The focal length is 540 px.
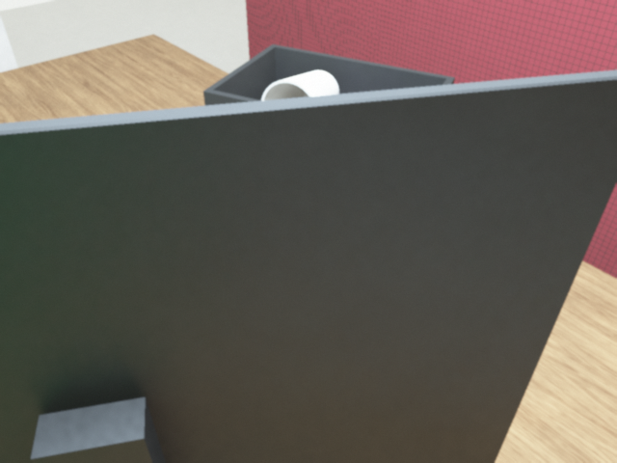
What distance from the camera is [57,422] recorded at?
286mm

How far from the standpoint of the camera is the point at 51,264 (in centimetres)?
23.2

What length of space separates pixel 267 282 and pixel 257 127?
0.084 m

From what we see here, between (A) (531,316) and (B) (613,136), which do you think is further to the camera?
(A) (531,316)

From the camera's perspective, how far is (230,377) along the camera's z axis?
30.6cm

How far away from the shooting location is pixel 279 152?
0.727ft

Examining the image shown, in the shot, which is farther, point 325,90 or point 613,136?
point 325,90

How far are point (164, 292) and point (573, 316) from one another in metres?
0.631

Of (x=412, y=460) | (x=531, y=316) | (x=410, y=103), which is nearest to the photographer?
(x=410, y=103)

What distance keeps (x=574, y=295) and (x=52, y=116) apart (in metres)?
1.054

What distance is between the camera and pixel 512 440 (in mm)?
582

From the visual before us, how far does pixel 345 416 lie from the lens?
35.6 centimetres

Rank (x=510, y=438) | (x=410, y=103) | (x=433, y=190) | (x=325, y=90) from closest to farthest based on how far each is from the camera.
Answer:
(x=410, y=103)
(x=433, y=190)
(x=510, y=438)
(x=325, y=90)

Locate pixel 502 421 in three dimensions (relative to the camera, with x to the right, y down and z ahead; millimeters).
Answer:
(145, 141, 405)

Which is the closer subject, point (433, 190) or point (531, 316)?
point (433, 190)

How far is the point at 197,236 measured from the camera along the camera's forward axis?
239mm

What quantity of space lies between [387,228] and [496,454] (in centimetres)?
27.9

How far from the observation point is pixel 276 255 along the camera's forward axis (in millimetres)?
256

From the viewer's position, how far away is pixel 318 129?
0.219m

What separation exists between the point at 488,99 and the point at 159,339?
192 millimetres

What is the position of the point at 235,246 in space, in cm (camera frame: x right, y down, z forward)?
(-3.3, 0.7, 24.7)

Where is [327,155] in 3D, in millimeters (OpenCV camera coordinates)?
(8, -32, 227)

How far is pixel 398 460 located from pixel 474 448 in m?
0.063
